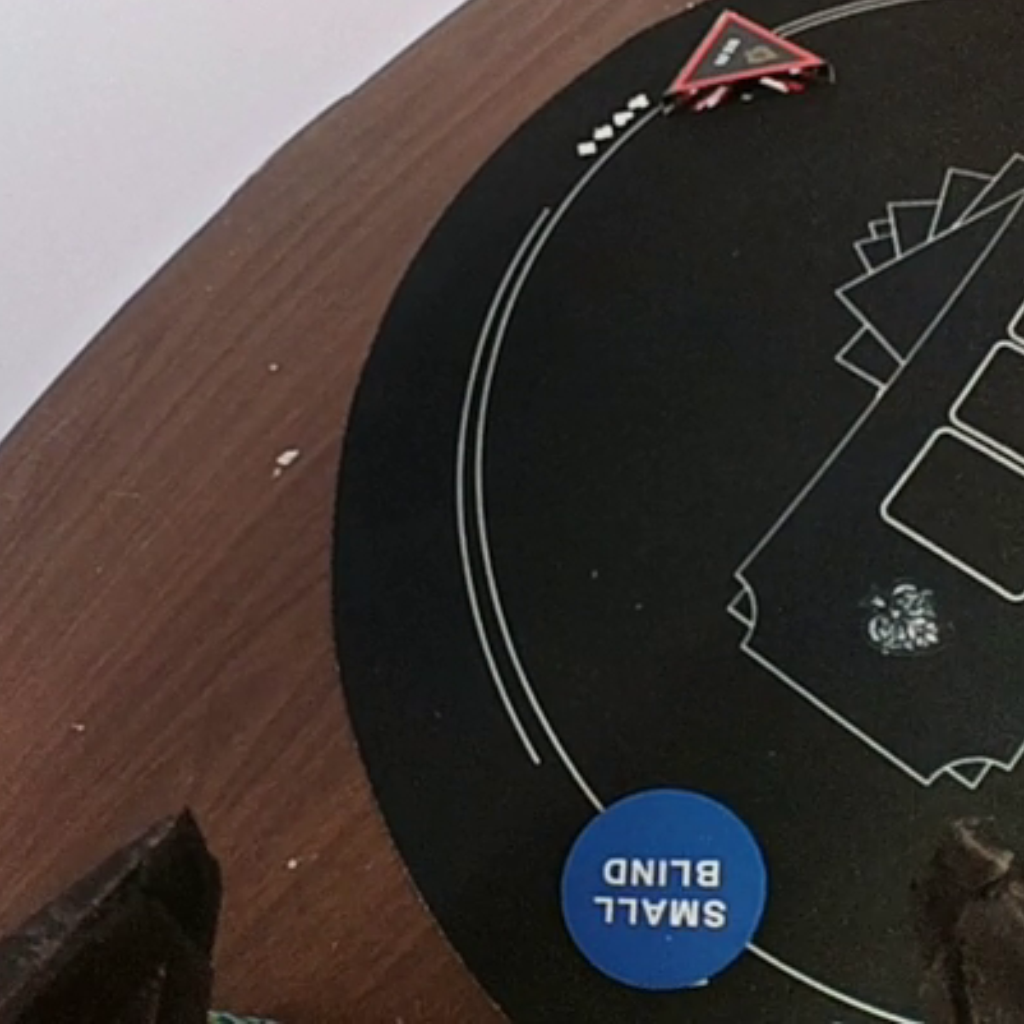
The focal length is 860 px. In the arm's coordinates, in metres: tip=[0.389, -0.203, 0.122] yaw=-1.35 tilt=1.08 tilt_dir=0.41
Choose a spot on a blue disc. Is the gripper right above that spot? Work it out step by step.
Blue disc: pixel (667, 869)
Where the gripper would land: (718, 919)
Offset right in the picture: about -0.011 m
Offset up in the picture: about 0.014 m
Picture right, in the arm's axes = (cos(yaw), sin(yaw)) = (cos(-1.35), sin(-1.35)) = (0.219, -0.976)
Picture up, in the arm's axes = (-sin(yaw), cos(yaw)) = (0.976, 0.219)
Move = offset right * picture right + offset up * picture up = -0.011 * (0.219, -0.976) + 0.014 * (0.976, 0.219) = (0.011, 0.014) m
New position = tip + move = (0.389, -0.203) + (0.011, 0.014) = (0.400, -0.189) m
Length of the move = sqrt(0.011^2 + 0.014^2) = 0.018 m
Lined up (within 0.02 m)? 0.018 < 0.02, so yes
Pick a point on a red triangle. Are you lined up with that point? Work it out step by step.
Red triangle: pixel (718, 65)
Where the gripper would land: (718, 919)
Offset right in the picture: about 0.035 m
Offset up in the picture: about 0.298 m
Picture right, in the arm's axes = (cos(yaw), sin(yaw)) = (cos(-1.35), sin(-1.35)) = (0.219, -0.976)
Picture up, in the arm's axes = (-sin(yaw), cos(yaw)) = (0.976, 0.219)
Move = offset right * picture right + offset up * picture up = 0.035 * (0.219, -0.976) + 0.298 * (0.976, 0.219) = (0.299, 0.031) m
New position = tip + move = (0.389, -0.203) + (0.299, 0.031) = (0.688, -0.172) m
Length of the move = sqrt(0.299^2 + 0.031^2) = 0.301 m
Lined up (within 0.02 m)? 0.301 >= 0.02, so no
